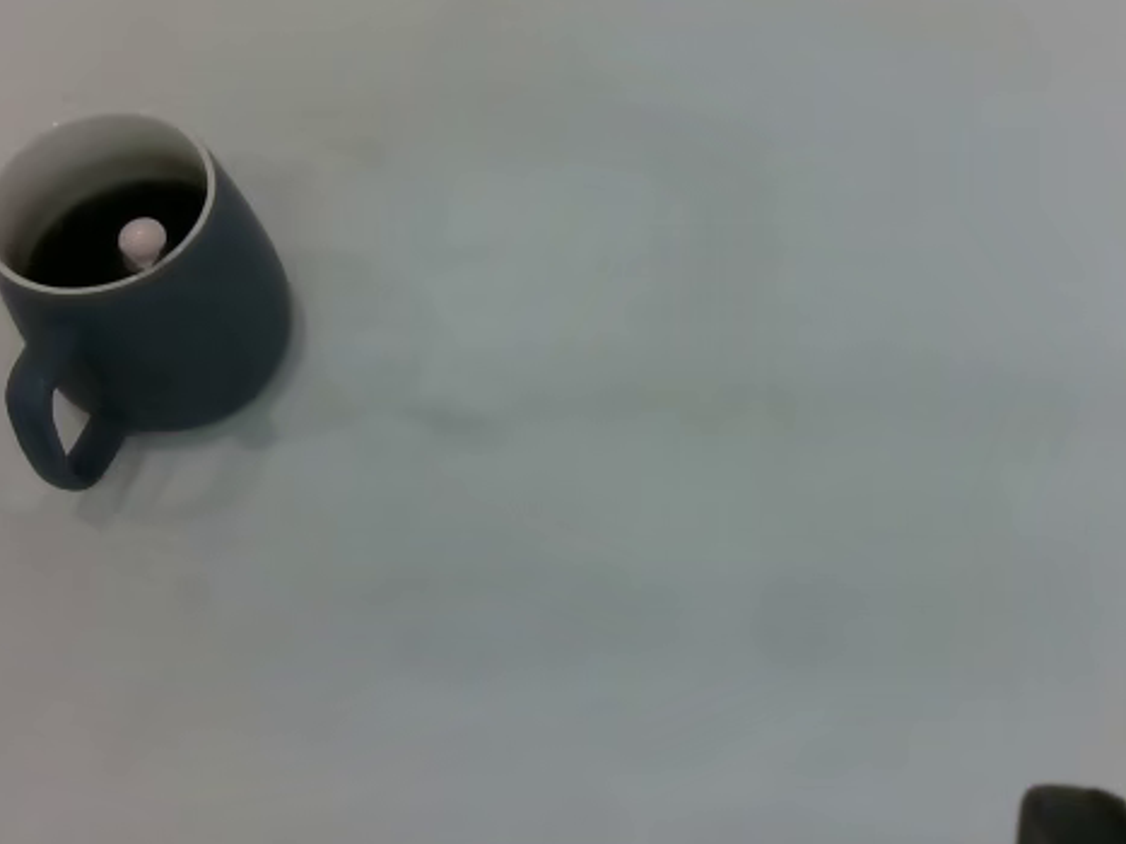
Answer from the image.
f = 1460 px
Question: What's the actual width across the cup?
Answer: 9.0 cm

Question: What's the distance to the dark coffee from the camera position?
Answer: 52.8 cm

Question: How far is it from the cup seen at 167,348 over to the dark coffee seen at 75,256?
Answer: 5.0 cm

